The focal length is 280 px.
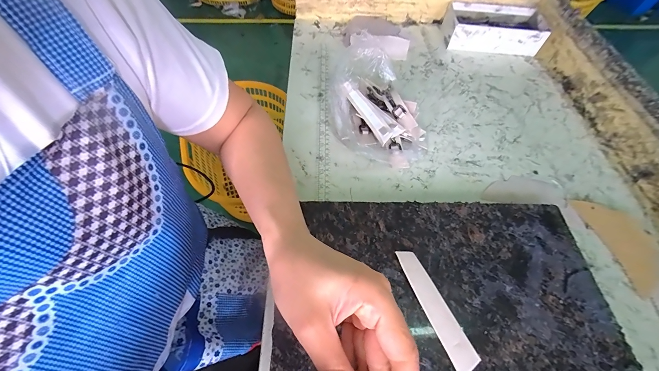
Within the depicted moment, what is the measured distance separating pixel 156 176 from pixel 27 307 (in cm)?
10.5

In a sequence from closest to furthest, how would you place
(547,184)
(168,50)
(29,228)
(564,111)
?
(29,228) < (168,50) < (547,184) < (564,111)

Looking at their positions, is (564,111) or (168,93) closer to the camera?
(168,93)

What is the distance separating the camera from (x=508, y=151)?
443mm

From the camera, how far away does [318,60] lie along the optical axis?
0.555 meters

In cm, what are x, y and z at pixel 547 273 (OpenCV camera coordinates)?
(24.7, 10.0, 31.4)

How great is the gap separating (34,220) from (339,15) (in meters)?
0.651

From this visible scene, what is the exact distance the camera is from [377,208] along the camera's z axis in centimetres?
35.3

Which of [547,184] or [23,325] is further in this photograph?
[547,184]

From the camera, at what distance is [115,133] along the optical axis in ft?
0.611

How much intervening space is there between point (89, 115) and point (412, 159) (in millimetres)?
357

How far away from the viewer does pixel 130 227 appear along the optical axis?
7.69 inches

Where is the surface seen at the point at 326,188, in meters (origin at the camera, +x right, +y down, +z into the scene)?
(-0.004, 0.005, 0.393)

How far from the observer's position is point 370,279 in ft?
0.592

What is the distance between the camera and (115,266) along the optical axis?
0.660 ft

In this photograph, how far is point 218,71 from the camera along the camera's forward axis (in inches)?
10.83

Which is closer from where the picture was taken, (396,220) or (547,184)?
(396,220)

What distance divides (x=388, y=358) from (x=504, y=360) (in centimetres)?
17.1

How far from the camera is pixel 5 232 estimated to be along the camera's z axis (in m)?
0.147

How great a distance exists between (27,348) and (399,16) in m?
0.749

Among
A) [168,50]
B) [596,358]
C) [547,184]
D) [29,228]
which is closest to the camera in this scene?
[29,228]

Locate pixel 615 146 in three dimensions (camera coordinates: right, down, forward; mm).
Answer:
(471, -65, 456)

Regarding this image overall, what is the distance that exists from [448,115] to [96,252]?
1.623 ft
